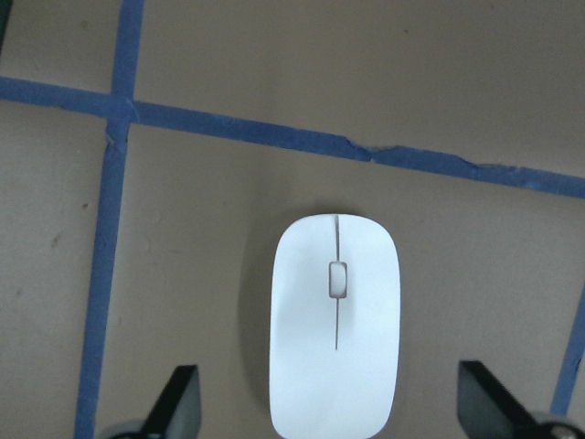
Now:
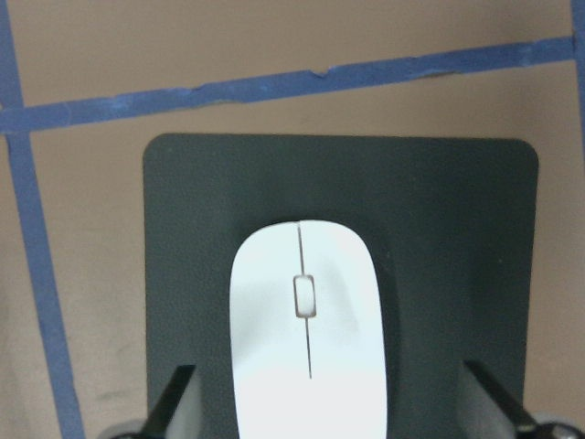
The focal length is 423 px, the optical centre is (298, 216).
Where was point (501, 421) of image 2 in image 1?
on the gripper
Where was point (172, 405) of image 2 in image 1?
on the gripper
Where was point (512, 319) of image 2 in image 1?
out of view
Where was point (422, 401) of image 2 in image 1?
out of view
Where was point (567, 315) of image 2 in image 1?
out of view
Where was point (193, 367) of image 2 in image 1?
on the gripper
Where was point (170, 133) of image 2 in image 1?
out of view
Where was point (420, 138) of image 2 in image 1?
out of view
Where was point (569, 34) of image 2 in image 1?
out of view
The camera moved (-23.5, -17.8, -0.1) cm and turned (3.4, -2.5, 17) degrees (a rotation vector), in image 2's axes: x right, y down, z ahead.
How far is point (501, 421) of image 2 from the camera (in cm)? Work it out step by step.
Match in image 1: it moves with the camera, so can't triangulate
Depth ≈ 11.3 cm
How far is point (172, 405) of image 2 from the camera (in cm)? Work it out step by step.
Match in image 1: it moves with the camera, so can't triangulate
Depth ≈ 11.8 cm
